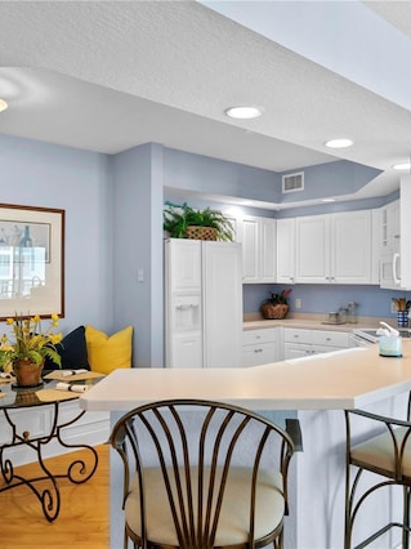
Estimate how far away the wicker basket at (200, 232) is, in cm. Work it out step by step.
Edges: (185, 231), (219, 234)
Real size ≈ 32.3 cm
Size in pixels = √((219 - 185)² + (234 - 231)²) = 34 px
Focal length ≈ 490 px
Depth = focal length · real size / size in pixels = 490 · 32.3 / 34 = 465.5 cm
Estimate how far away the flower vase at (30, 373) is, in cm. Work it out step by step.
Edges: (12, 372), (43, 371)
Real size ≈ 18.7 cm
Size in pixels = √((43 - 12)² + (372 - 371)²) = 31 px
Depth = focal length · real size / size in pixels = 490 · 18.7 / 31 = 295.6 cm
